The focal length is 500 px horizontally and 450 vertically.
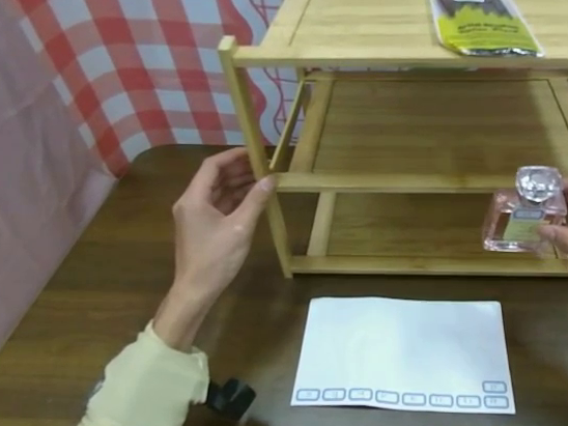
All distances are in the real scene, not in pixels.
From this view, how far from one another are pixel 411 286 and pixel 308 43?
30.6 cm

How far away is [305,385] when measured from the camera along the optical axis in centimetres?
48.6

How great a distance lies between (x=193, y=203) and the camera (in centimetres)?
43.0

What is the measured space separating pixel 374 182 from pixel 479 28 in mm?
175

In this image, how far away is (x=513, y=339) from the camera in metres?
0.476

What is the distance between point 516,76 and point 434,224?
222mm

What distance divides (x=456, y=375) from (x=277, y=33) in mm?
368

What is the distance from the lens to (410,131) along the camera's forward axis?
0.501m

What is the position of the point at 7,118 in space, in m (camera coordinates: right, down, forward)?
(-0.261, -0.104, 0.546)

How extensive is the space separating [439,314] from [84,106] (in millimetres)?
506

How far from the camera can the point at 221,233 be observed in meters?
0.430

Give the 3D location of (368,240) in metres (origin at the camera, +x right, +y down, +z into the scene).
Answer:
(0.099, 0.036, 0.582)

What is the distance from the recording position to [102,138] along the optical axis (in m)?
0.712

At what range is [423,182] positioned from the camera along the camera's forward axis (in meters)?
0.443

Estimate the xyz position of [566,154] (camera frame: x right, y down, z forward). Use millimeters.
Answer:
(268, -59, 435)

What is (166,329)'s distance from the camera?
416mm

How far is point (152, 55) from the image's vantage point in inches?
26.25
